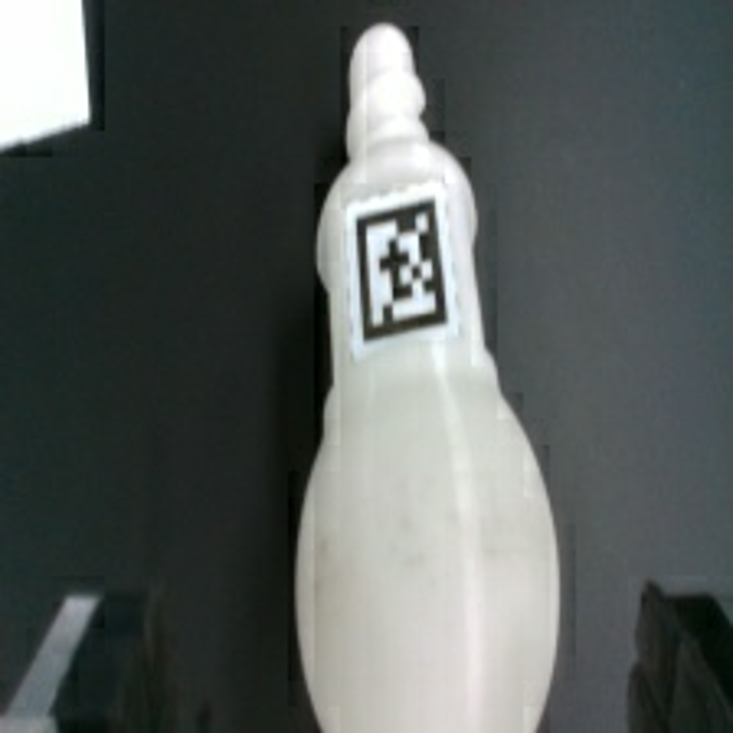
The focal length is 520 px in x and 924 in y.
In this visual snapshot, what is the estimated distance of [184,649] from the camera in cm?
14.4

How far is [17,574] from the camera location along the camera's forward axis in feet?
0.473

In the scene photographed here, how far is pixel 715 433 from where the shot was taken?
16.5 cm

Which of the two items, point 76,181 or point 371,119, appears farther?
point 76,181

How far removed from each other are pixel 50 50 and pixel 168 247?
56 millimetres

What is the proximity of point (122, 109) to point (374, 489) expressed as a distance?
0.125 m

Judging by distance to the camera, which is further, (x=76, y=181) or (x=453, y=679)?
(x=76, y=181)

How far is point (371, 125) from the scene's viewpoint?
133 millimetres

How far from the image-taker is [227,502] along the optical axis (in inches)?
5.96

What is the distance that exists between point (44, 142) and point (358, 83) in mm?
104

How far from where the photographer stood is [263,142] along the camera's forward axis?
17.1 cm

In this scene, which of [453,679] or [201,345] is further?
[201,345]

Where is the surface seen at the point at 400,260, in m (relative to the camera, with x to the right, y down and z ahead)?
(0.007, -0.013, 0.117)

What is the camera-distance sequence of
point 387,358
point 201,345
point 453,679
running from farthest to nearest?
point 201,345
point 387,358
point 453,679

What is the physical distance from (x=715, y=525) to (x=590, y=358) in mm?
47

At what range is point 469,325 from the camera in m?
0.112

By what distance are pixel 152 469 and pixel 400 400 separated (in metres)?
0.086

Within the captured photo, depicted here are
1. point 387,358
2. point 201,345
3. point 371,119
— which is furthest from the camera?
point 201,345

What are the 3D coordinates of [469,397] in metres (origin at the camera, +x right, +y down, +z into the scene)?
(0.020, 0.004, 0.104)

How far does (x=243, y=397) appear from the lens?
0.515 feet

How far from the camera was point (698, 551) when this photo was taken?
0.159 metres

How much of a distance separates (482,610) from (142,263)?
0.403ft

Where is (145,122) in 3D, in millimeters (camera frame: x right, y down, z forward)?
(-74, -44, 169)
